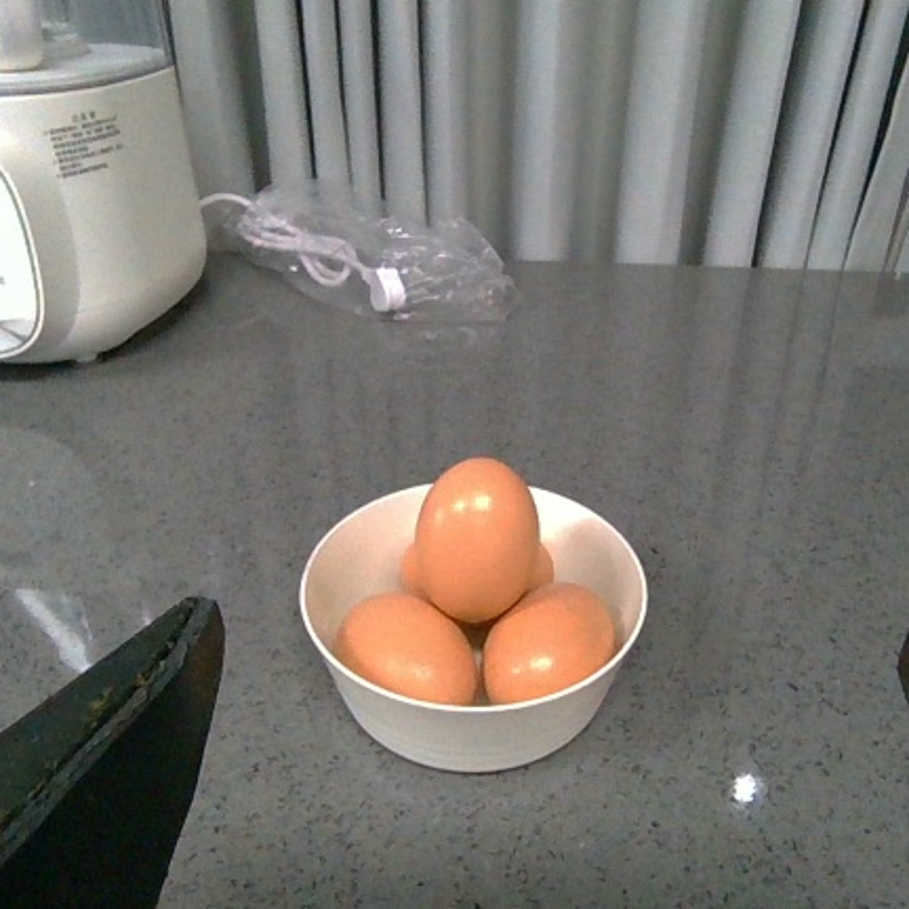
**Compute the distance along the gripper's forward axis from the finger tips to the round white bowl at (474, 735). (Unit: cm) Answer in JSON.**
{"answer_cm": 10.0}

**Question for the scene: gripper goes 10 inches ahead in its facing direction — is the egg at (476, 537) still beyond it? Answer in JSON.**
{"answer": false}

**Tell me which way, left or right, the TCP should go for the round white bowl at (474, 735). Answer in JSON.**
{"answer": "left"}

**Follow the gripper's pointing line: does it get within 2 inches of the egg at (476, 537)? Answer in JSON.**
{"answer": false}

